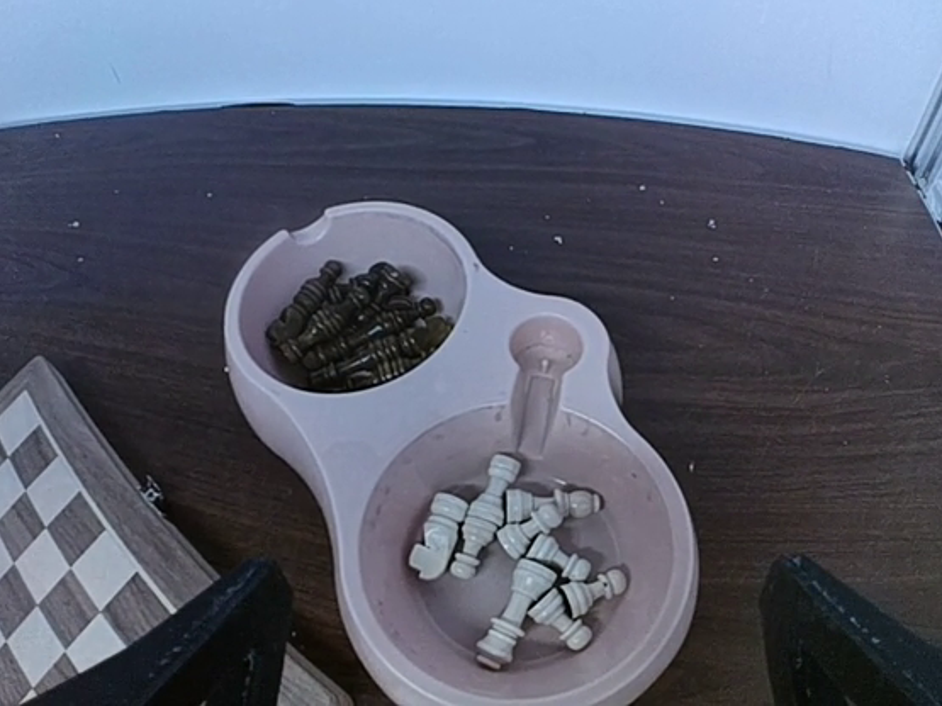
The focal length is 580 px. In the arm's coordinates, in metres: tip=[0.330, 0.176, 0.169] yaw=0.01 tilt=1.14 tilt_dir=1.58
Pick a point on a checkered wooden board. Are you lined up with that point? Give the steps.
Checkered wooden board: at (61, 594)
Going straight down, the gripper lands at: (532, 665)
Gap right in the picture ≈ -0.225 m
Gap up in the picture ≈ 0.000 m
Picture right, in the arm's axes = (cos(yaw), sin(yaw)) = (cos(0.01), sin(0.01)) = (1.000, 0.010)
Picture up, in the arm's axes = (-sin(yaw), cos(yaw)) = (-0.010, 1.000)
Move = gap right × picture right + gap up × picture up = -0.225 × (1.000, 0.010) + 0.000 × (-0.010, 1.000) = (-0.225, -0.002) m
Goal = tip + move = (0.330, 0.176) + (-0.225, -0.002) = (0.105, 0.174) m
Distance to move = √((-0.225)² + (-0.002)²) = 0.225 m
Lined up (within 0.02 m)? 0.225 ≥ 0.02, so no
